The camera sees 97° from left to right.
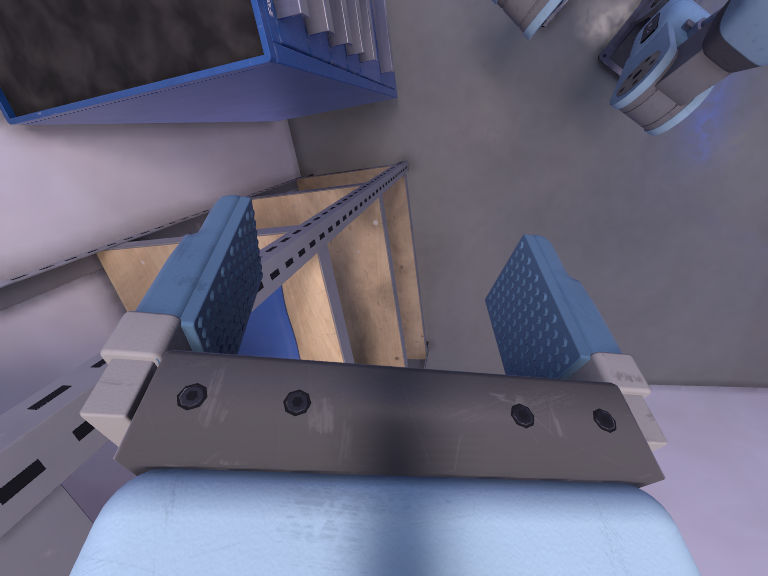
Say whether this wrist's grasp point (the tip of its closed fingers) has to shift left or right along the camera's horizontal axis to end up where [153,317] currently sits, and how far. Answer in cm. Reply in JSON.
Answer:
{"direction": "left", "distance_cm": 5.0}

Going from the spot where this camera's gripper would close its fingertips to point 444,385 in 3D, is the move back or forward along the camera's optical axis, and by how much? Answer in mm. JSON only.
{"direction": "back", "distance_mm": 63}

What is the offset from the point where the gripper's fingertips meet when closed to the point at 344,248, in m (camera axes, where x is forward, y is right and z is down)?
(0.855, -0.116, -0.103)

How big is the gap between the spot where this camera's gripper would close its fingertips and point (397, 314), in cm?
92.6

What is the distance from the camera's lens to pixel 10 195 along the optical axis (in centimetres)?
53.5

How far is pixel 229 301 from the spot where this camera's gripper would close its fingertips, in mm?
58

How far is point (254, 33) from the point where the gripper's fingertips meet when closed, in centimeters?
42.7

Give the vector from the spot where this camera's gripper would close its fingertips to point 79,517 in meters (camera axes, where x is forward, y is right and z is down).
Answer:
(0.071, -0.183, 0.149)

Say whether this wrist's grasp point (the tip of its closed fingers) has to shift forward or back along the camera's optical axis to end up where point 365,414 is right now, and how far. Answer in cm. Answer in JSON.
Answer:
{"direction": "back", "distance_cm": 7.0}

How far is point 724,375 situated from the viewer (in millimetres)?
1448

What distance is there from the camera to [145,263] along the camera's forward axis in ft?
2.013

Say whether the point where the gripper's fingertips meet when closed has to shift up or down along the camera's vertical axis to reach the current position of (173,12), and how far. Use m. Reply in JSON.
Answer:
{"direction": "up", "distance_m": 0.322}

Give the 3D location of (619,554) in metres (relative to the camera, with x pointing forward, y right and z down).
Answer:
(0.052, 0.036, 0.041)

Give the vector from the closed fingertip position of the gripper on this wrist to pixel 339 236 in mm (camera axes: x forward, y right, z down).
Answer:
(842, -129, -136)

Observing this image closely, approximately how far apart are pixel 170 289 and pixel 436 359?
1723mm

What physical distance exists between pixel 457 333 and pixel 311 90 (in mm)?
1249

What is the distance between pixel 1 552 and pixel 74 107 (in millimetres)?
561

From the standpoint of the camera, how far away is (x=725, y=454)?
1.206 meters

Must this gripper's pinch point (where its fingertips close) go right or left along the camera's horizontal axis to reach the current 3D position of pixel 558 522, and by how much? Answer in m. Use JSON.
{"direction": "right", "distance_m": 0.027}

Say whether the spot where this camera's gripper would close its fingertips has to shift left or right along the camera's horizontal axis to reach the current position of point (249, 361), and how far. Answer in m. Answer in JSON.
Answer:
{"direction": "left", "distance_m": 0.026}
